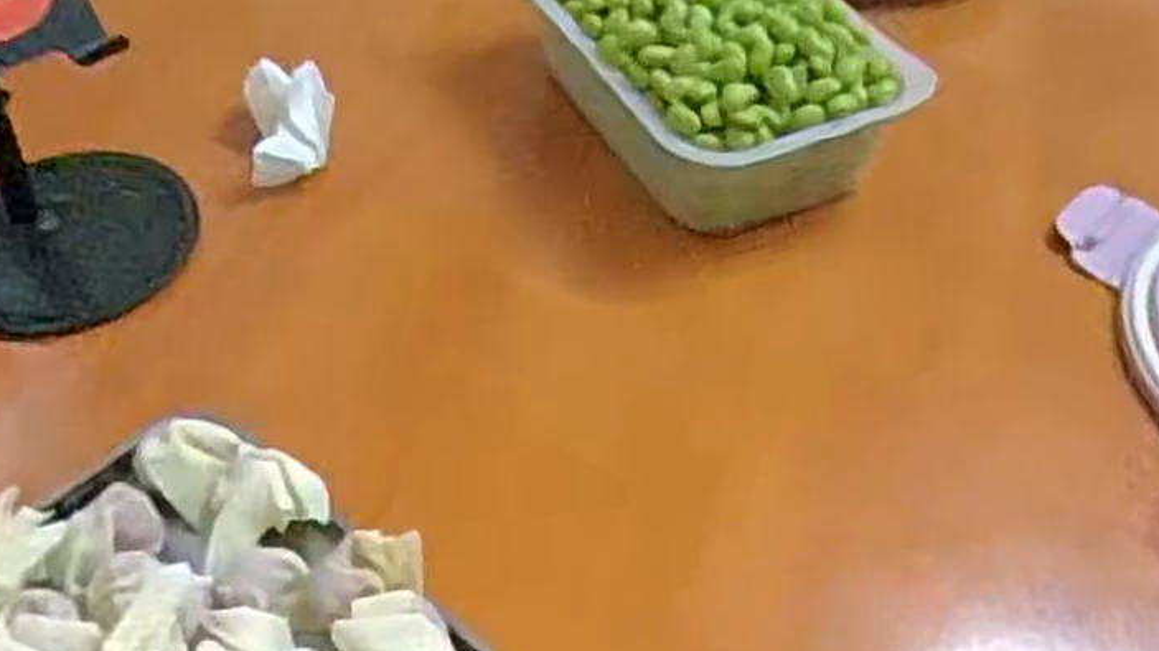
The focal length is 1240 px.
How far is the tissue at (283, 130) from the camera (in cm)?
50.7
